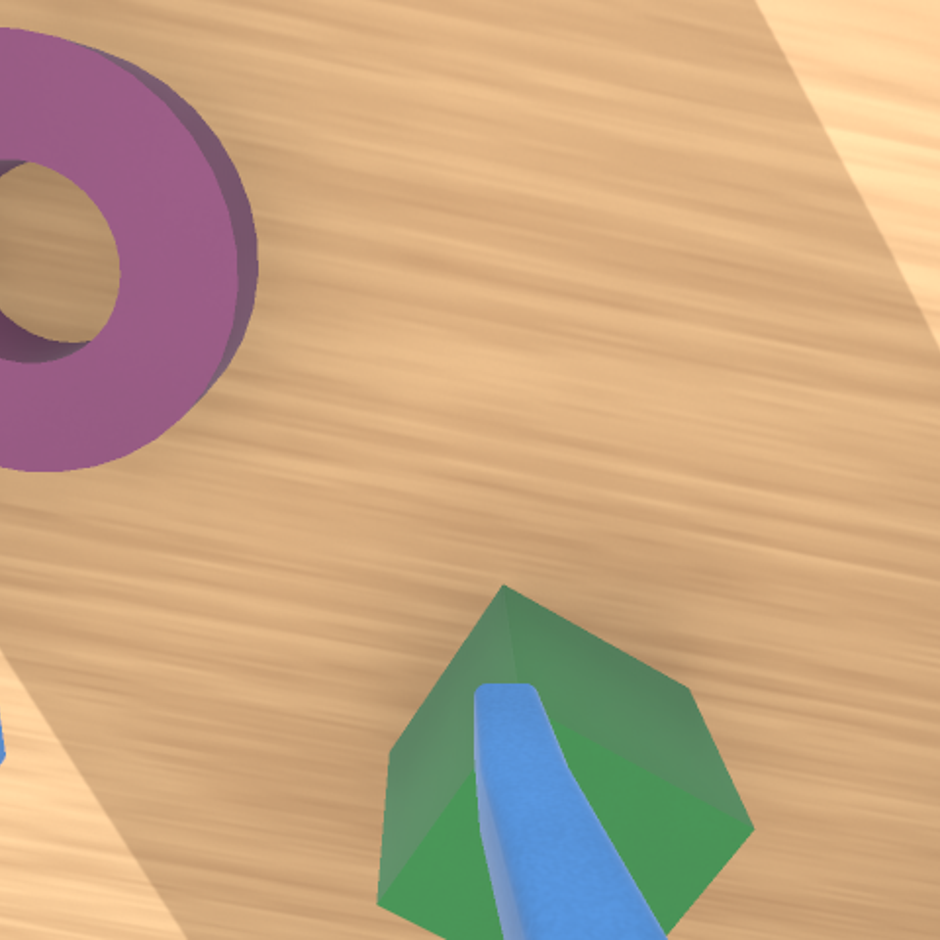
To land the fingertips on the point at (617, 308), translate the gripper 6.0 cm right, 4.9 cm up and 5.9 cm forward.
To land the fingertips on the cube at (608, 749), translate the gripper 5.4 cm right, 1.4 cm down and 1.5 cm forward.
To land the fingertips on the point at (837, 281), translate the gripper 9.8 cm right, 5.4 cm up and 5.9 cm forward.
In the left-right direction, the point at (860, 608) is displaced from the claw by 11.1 cm right.
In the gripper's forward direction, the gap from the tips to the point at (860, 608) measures 5.9 cm.
